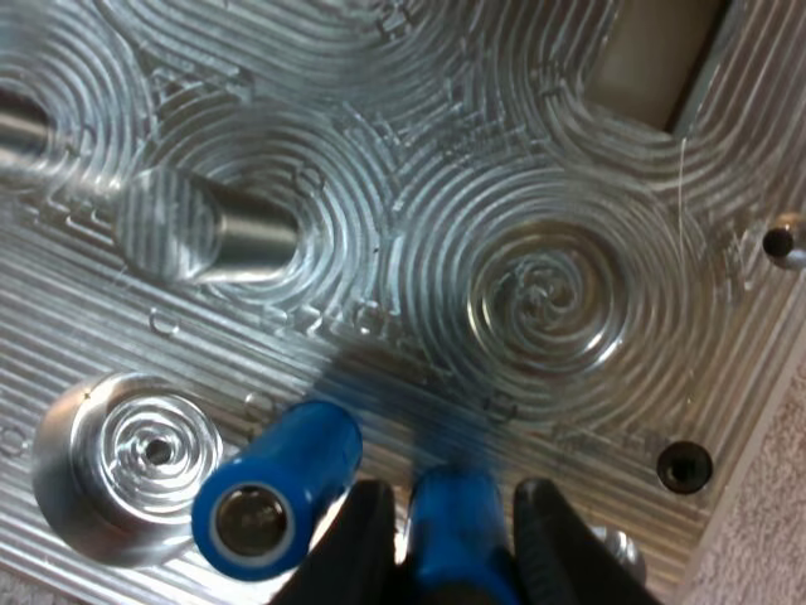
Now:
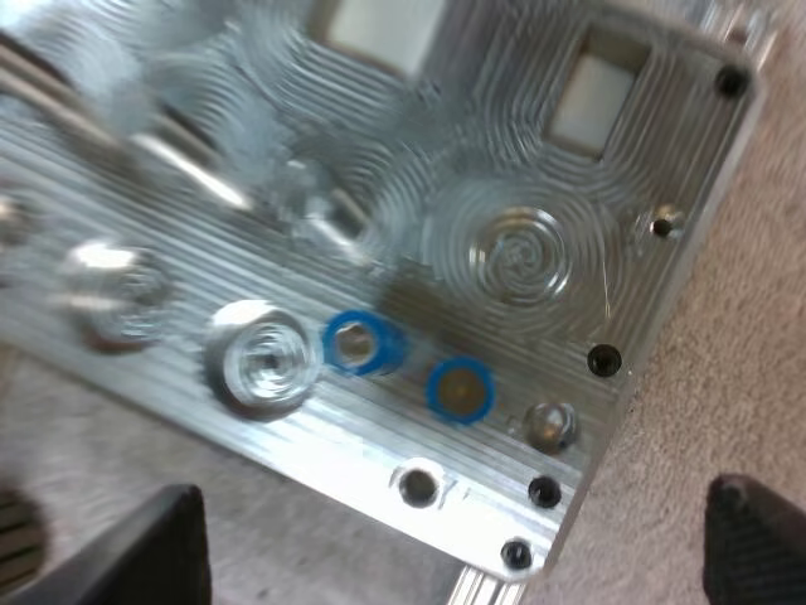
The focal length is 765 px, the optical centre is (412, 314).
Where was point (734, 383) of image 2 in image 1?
out of view
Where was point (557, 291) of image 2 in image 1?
[608, 353]
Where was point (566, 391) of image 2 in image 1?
[621, 513]
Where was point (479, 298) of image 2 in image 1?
[481, 364]
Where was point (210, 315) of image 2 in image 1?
[45, 398]
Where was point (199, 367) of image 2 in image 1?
[32, 480]
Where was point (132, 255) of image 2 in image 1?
out of view
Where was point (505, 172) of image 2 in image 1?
[523, 158]
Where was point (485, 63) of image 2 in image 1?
out of view
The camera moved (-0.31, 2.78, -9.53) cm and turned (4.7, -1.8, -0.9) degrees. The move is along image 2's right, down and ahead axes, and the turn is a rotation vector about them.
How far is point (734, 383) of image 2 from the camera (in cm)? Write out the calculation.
Same point in image 1: out of view, so can't triangulate
Estimated depth ≈ 29.0 cm
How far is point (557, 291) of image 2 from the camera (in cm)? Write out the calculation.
Same point in image 1: (608, 353)
Lens distortion: small
With the camera's turn undone = (608, 353) rotated by (-4.7, 1.8, 0.9) degrees = (634, 420)
Shift in y = 420 − 291 = 129 px
Pixels from centre = 420 − 314 = 106 px
Depth = (focal length × move down − pixels from centre × move ahead) ÷ shift = (765 × 2.78 − 106 × (-9.53)) ÷ 129 = (2126.7 − (-1010.18)) ÷ 129 = 3136.88 ÷ 129 = 24.3 cm
